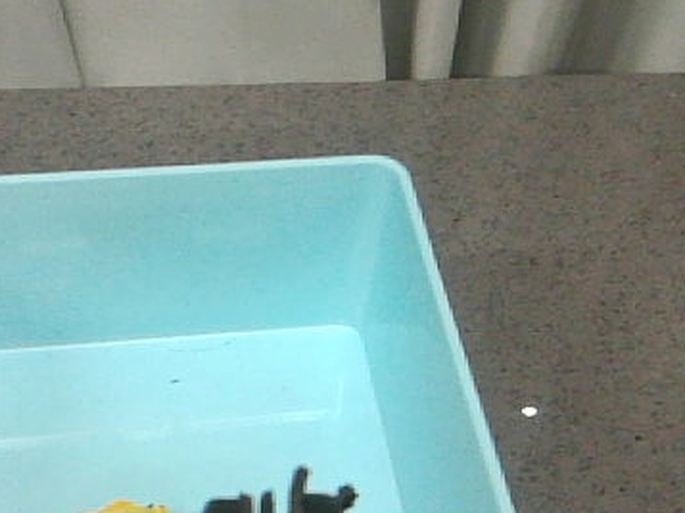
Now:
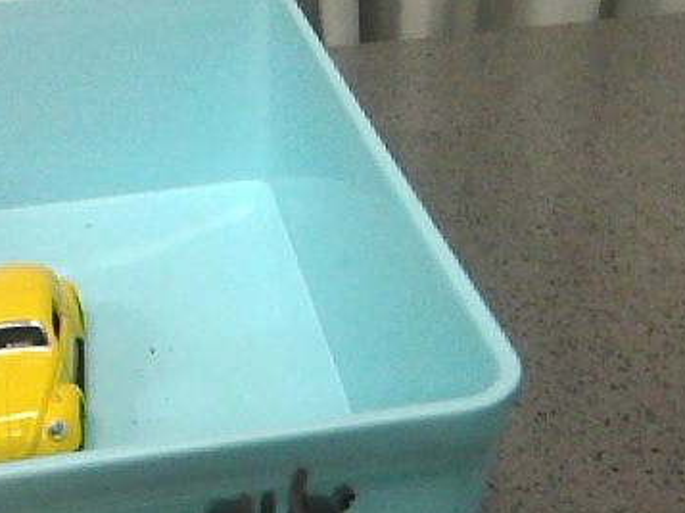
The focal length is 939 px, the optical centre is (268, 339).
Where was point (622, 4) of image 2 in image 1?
out of view
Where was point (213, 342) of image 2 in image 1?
out of view
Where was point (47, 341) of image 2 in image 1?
out of view
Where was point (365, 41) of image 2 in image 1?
[454, 62]
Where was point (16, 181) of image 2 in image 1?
[98, 320]
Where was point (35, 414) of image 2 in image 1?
out of view
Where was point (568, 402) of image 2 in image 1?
out of view
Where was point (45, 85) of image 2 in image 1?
[138, 248]
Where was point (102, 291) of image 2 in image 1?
[192, 488]
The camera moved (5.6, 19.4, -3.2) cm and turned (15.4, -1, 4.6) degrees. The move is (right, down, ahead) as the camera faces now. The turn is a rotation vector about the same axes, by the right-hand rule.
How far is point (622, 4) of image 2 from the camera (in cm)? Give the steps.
In image 1: out of view, so can't triangulate
Depth by eye: about 69.0 cm
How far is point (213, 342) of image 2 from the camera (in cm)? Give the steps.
In image 1: out of view, so can't triangulate
Depth by eye: about 37.3 cm
